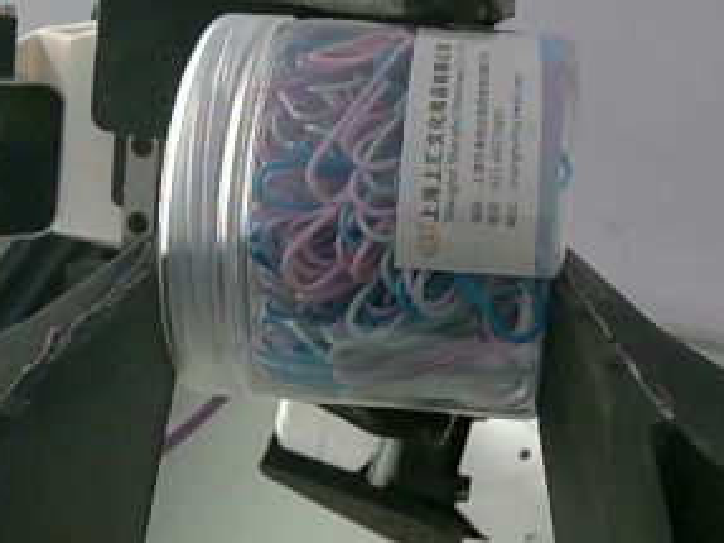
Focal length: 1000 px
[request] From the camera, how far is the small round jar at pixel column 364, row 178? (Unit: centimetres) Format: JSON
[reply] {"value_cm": 12.6}
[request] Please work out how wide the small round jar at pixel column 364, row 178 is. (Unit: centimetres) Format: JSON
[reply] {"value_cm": 5.3}
